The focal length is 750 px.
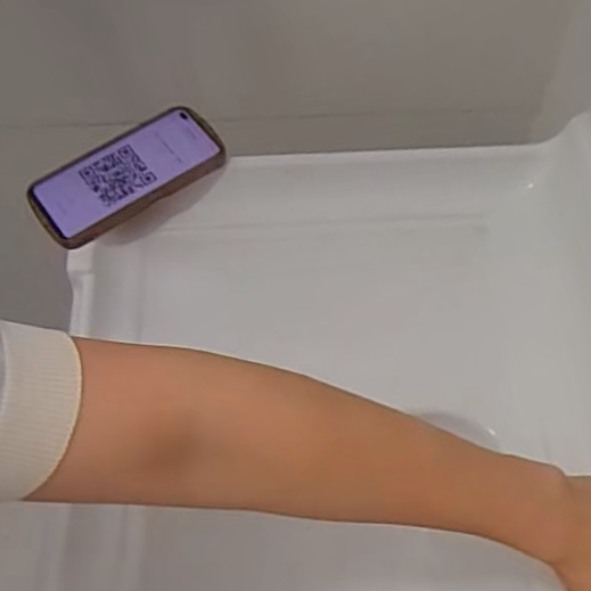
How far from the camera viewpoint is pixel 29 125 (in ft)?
2.81

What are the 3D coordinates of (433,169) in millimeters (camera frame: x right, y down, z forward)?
(127, -116, 693)

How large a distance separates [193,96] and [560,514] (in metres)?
0.62

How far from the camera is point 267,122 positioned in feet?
2.82

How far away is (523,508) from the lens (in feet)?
1.21

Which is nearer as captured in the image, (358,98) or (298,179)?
(298,179)

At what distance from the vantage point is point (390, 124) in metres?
0.86

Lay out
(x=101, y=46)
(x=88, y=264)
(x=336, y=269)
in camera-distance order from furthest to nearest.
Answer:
(x=101, y=46)
(x=336, y=269)
(x=88, y=264)

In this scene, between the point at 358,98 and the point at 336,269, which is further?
the point at 358,98

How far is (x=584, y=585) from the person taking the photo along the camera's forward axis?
15.11 inches

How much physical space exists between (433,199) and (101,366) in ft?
1.49

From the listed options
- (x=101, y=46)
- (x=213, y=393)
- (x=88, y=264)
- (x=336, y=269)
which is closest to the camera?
(x=213, y=393)

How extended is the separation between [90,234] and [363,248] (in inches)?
9.65

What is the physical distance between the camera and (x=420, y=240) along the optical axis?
0.70 m

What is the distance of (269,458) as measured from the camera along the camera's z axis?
32.4cm

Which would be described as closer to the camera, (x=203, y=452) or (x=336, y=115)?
(x=203, y=452)

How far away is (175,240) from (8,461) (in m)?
0.43

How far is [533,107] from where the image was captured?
81.6 centimetres

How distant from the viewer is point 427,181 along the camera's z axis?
69.3cm

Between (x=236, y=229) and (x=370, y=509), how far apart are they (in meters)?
0.39

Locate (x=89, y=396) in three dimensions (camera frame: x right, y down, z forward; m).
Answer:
(-0.083, 0.041, 0.299)

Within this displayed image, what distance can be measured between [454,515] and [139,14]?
59.6 centimetres

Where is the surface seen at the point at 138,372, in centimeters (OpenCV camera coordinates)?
(-6.5, 3.2, 30.5)
